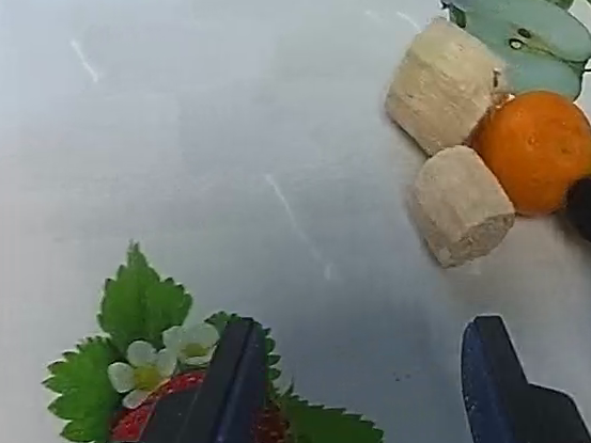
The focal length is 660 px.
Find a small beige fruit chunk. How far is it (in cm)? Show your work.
Pixel: (457, 206)
Endpoints: (420, 229), (496, 181)
Span in pixels = sqrt((496 - 420)^2 + (229 - 181)^2) = 90 px
Physical span: about 2.3 cm
Depth = focal length * physical span / span in pixels = 660 * 2.3 / 90 = 16.9 cm
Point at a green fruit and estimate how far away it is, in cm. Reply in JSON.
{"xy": [546, 47], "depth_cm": 23.5}
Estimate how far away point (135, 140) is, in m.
0.18
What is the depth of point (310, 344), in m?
0.16
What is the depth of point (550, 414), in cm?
8.9
